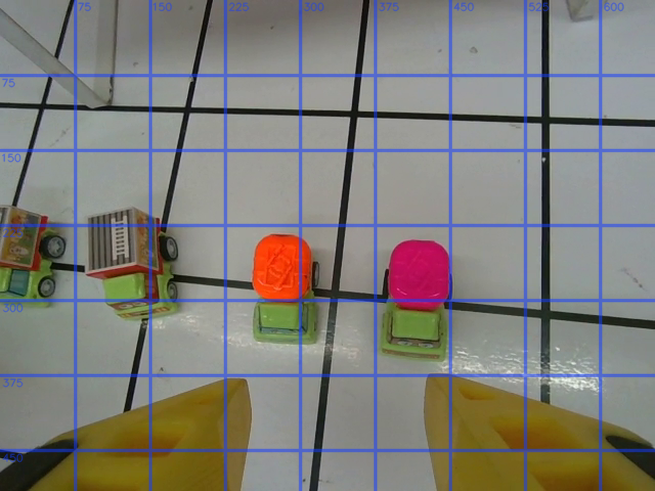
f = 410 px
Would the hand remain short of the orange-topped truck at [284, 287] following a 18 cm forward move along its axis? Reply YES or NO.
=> NO
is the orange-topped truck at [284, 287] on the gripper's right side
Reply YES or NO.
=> NO
